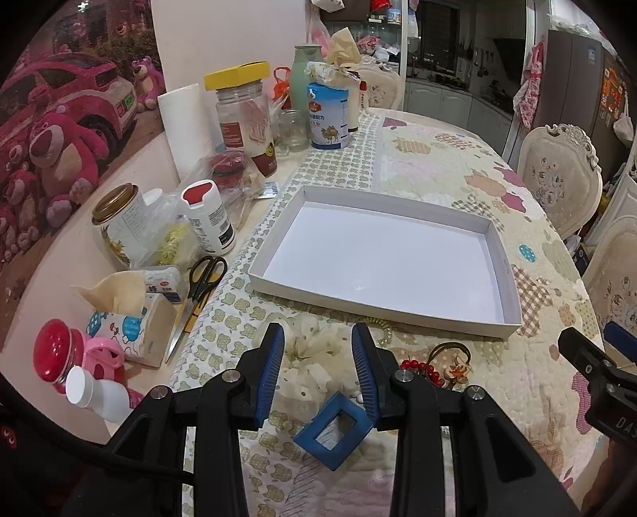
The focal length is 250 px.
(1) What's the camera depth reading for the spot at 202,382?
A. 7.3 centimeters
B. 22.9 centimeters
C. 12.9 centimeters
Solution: B. 22.9 centimeters
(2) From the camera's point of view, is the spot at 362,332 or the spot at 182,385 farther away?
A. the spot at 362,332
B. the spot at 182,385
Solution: B. the spot at 182,385
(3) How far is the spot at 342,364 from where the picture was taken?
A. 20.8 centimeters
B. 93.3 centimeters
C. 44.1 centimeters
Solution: A. 20.8 centimeters
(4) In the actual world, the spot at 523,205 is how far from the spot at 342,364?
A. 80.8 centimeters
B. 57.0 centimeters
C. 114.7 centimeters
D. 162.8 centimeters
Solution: B. 57.0 centimeters
